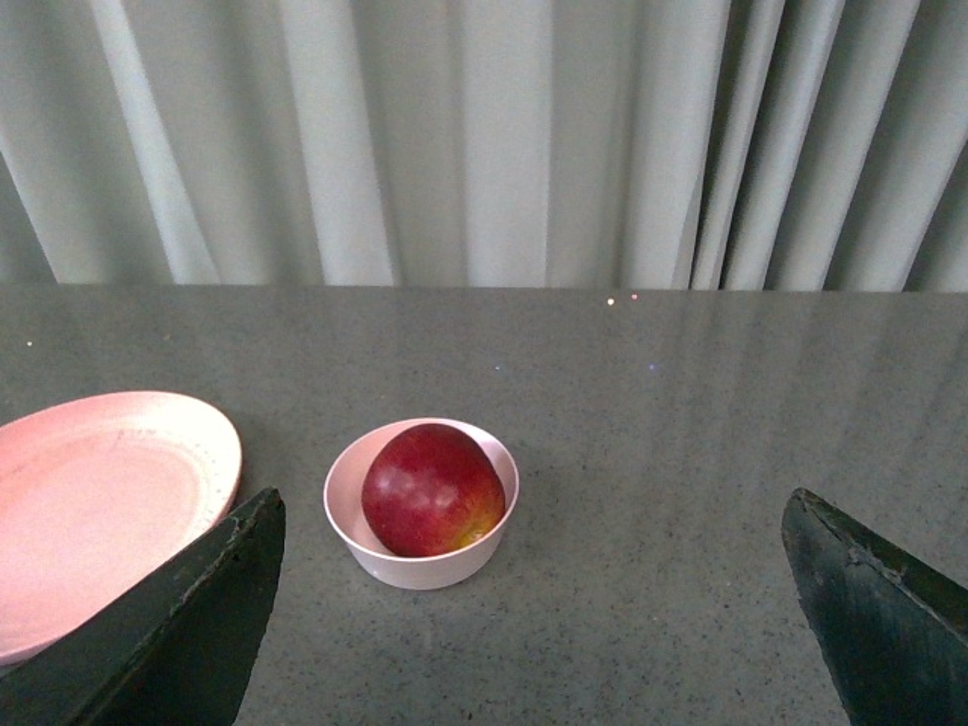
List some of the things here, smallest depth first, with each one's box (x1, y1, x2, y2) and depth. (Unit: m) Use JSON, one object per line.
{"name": "pink bowl", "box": [324, 417, 519, 590], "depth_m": 0.396}
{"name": "pink plate", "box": [0, 392, 242, 666], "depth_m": 0.430}
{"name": "white curtain", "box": [0, 0, 968, 292], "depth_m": 0.617}

